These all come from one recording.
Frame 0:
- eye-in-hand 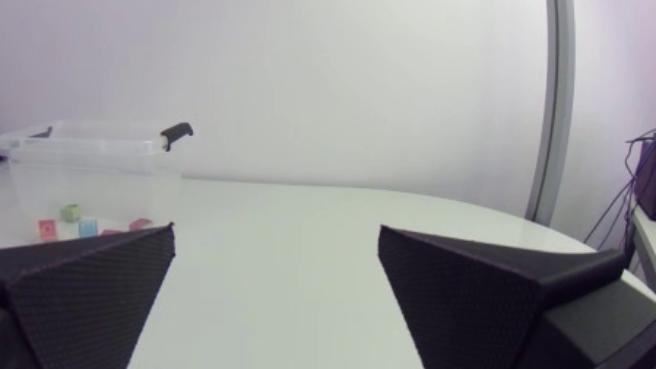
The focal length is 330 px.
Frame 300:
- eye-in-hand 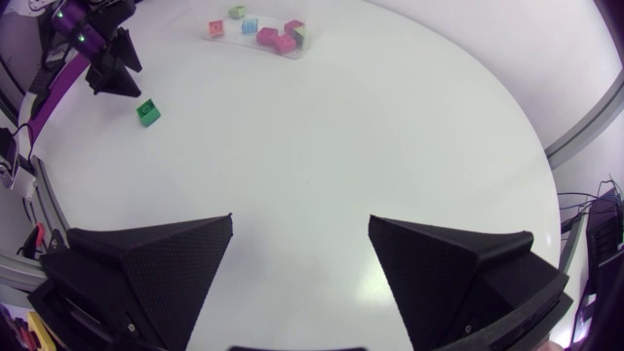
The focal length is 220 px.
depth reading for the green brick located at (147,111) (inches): 11.1
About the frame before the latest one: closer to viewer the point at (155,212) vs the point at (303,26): point at (155,212)
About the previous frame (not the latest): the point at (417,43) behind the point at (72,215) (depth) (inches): 14.7
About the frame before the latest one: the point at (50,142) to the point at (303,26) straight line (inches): 22.8
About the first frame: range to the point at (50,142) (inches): 12.0
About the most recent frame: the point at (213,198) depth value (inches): 9.8
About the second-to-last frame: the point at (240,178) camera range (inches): 31.6
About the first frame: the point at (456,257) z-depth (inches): 2.7
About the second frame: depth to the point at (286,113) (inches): 12.1
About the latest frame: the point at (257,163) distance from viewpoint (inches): 10.7
